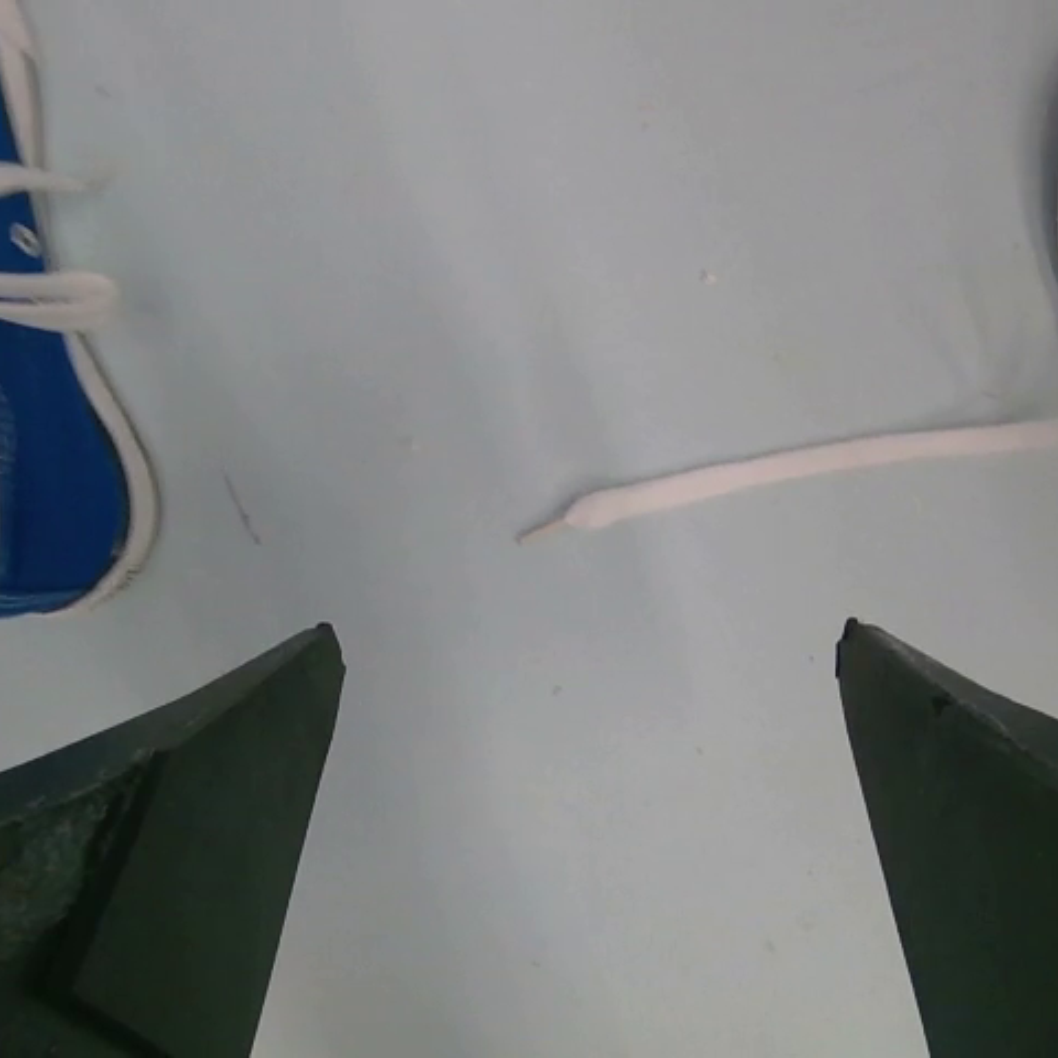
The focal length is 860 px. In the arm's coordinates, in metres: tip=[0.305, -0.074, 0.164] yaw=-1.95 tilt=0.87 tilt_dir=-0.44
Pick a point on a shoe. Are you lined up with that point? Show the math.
Shoe: pixel (18, 472)
Going straight down, the gripper lands at: (561, 579)
Error right in the image ~ -0.167 m
Error up in the image ~ 0.037 m
Image right, in the arm's axes = (cos(yaw), sin(yaw)) = (cos(-1.95), sin(-1.95)) = (-0.370, -0.929)
Image up, in the arm's axes = (-sin(yaw), cos(yaw)) = (0.929, -0.370)
Move = error right * image right + error up * image up = -0.167 * (-0.370, -0.929) + 0.037 * (0.929, -0.370) = (0.096, 0.141) m
Goal = tip + move = (0.305, -0.074) + (0.096, 0.141) = (0.401, 0.067) m
Length of the move = sqrt(0.096**2 + 0.141**2) = 0.171 m
Lined up (within 0.02 m)? 0.171 >= 0.02, so no
